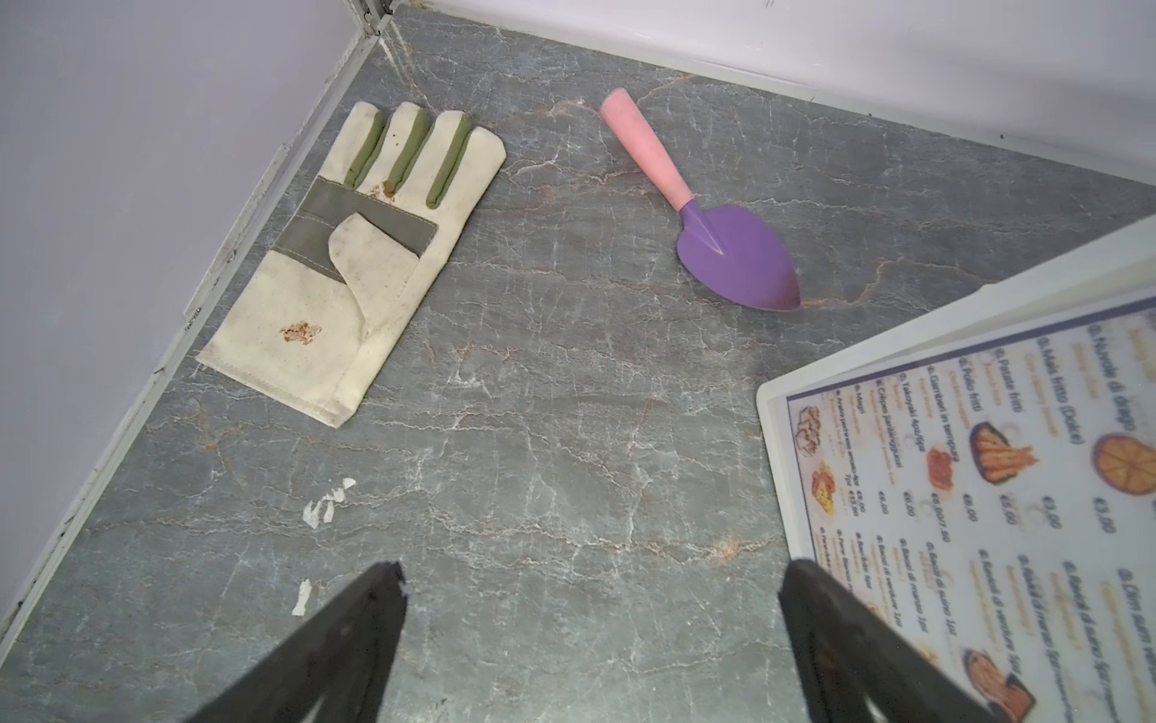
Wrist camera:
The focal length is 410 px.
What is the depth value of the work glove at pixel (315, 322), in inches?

12.2 inches

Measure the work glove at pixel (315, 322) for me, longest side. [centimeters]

25.3 centimeters

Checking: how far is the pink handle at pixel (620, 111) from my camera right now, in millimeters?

320 millimeters

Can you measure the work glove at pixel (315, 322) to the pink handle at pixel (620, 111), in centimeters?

28.2 centimeters

